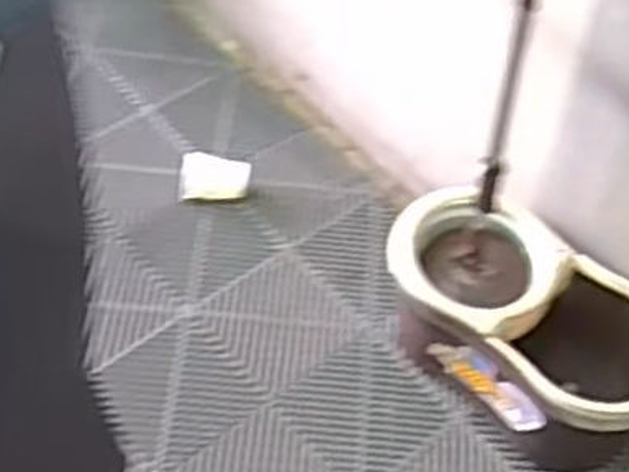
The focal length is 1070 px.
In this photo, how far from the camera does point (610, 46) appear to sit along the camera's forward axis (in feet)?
4.277

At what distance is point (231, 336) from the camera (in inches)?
64.93

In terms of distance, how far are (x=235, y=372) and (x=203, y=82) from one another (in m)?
0.634

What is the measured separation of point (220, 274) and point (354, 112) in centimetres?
43.3

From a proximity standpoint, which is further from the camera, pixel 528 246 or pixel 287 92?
pixel 287 92

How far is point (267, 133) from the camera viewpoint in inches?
79.03

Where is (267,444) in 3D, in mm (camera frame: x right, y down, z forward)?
(-67, 300, 1539)

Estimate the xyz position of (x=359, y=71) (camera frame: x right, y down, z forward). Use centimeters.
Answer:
(8.2, -29.9, 193.3)

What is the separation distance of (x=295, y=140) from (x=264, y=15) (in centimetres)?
24.2

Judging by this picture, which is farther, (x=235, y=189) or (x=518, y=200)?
(x=235, y=189)

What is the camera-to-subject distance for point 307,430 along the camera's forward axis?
1550 millimetres

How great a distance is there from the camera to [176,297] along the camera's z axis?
1.687m

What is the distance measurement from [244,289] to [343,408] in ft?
0.877

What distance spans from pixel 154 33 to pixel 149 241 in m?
0.537

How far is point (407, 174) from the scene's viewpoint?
74.18 inches

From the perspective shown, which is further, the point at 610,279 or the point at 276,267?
the point at 276,267

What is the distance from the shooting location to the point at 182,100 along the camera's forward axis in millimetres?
1944

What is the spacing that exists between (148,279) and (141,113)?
1.128 ft

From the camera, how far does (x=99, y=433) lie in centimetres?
84.5

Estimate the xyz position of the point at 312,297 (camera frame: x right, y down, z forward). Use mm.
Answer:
(-4, 97, 1691)

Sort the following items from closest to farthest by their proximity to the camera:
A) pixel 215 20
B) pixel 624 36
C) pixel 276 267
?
1. pixel 624 36
2. pixel 276 267
3. pixel 215 20

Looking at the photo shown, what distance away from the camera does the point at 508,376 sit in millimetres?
1427

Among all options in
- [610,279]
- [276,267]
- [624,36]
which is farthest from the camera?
[276,267]
